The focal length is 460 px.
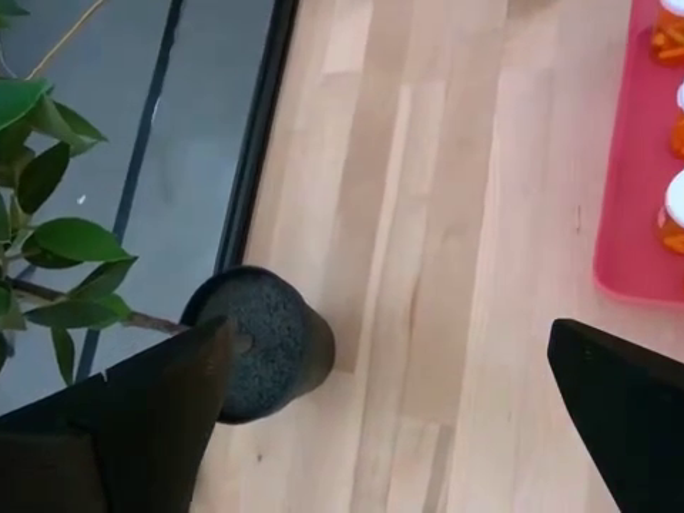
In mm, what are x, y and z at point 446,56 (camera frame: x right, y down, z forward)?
(103, -197, 456)

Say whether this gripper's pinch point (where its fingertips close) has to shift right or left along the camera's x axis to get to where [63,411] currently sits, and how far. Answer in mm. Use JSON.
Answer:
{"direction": "left", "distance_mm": 47}

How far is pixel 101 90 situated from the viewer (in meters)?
2.068

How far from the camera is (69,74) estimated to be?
2.213m

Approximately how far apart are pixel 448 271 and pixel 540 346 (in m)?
0.094

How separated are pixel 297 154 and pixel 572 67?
10.66 inches

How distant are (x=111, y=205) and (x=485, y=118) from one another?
176.6 cm

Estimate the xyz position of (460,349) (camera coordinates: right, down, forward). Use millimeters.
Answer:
(97, 76, 377)

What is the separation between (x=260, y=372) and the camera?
352mm

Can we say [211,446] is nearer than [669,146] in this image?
No

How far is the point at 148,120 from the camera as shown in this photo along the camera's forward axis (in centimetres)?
187.4

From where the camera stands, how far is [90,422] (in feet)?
0.198

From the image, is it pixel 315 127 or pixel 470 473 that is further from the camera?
pixel 315 127

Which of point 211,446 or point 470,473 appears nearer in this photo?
point 470,473

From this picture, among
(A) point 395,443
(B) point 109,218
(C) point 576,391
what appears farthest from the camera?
(B) point 109,218

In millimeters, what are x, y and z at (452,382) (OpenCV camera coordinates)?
(89, 102, 373)

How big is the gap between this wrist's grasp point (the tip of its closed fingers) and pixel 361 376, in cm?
30.5

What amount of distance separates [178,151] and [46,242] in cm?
170.7

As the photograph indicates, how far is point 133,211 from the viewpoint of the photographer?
1774 millimetres

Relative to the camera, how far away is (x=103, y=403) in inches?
2.56

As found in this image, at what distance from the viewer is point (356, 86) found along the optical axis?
489 mm

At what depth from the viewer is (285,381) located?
0.339m

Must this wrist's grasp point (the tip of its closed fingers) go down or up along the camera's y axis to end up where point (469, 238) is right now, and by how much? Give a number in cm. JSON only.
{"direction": "up", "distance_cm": 3.5}

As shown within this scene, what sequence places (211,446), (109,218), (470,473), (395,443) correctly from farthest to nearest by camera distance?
1. (109,218)
2. (211,446)
3. (395,443)
4. (470,473)

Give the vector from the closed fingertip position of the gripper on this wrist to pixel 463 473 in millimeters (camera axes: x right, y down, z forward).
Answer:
(85, 146, 242)

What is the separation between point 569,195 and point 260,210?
0.975 ft

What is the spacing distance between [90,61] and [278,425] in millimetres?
2350
